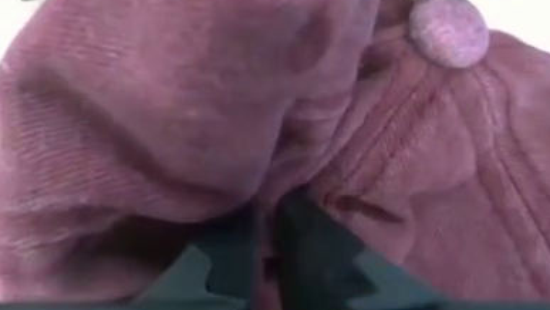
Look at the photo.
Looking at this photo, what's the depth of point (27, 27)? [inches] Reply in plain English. Relative to the camera, point (27, 27) sits at a depth of 3 in.
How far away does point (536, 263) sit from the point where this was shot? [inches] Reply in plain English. From the lens, point (536, 263) is about 5 in away.
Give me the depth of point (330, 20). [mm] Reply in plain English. The range from the camera to point (330, 20) is 81 mm.
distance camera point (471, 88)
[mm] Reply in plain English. Along the camera's viewing axis, point (471, 88) is 110 mm out.
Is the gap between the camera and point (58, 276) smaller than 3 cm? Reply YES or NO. NO
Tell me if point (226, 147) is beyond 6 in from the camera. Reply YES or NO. NO
